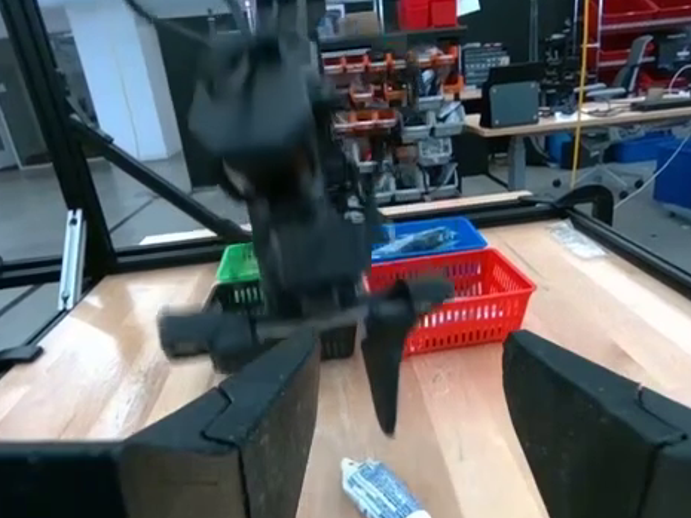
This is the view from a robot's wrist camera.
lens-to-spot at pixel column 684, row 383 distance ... 36.7 centimetres
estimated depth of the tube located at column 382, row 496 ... 28.5 centimetres
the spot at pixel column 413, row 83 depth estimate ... 214.7 centimetres
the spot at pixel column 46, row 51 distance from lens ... 63.6 centimetres
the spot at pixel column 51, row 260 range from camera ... 77.4 centimetres
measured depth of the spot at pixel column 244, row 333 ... 26.9 centimetres
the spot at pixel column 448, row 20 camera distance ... 208.8 centimetres
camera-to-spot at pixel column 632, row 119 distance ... 219.1 centimetres
